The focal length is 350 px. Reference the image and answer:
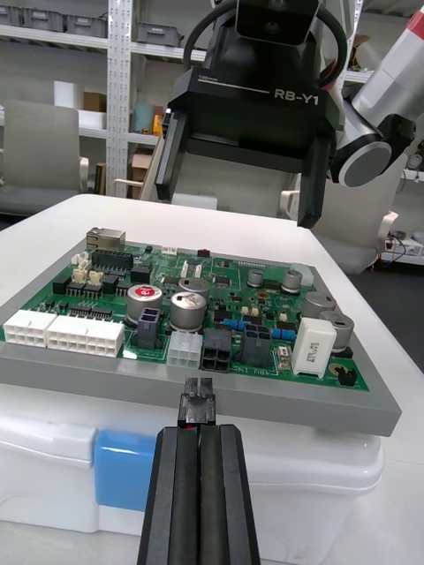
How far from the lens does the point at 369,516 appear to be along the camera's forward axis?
259 millimetres

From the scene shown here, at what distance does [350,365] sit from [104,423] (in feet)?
0.406

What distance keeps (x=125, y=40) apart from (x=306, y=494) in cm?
294.8

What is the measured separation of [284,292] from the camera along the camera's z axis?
23.2 centimetres

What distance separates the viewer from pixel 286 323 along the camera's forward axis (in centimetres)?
19.5

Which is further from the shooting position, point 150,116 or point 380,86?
point 150,116

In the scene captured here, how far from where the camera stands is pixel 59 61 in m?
2.789

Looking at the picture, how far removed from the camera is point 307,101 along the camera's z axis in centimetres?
23.1

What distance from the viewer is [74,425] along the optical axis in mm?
172

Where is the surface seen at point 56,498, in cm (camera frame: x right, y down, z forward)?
(-9.2, 13.1, 20.6)

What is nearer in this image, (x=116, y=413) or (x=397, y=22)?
(x=116, y=413)

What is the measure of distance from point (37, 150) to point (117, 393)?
7.980 ft

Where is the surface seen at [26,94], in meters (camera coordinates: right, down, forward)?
(-1.540, -1.570, 2.886)

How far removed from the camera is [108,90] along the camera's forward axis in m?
2.539

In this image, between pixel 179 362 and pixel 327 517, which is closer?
pixel 179 362

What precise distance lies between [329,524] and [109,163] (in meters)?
2.884

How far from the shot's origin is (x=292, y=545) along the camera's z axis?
8.38 inches
